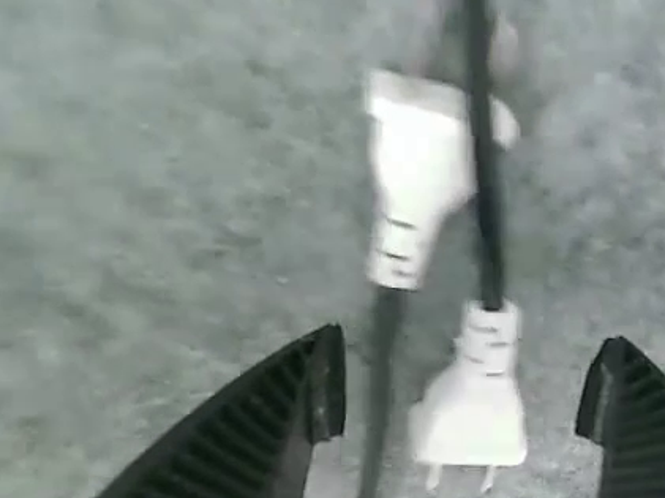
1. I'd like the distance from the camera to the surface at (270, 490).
Its depth is about 9.5 cm.
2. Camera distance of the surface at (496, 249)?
About 14.1 cm from the camera.
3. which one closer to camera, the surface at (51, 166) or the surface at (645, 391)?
Looks like the surface at (645, 391).
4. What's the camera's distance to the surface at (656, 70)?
Its depth is about 12.9 cm.
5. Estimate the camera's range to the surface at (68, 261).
That's 14.4 cm.
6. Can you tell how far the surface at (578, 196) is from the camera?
13.9 cm.
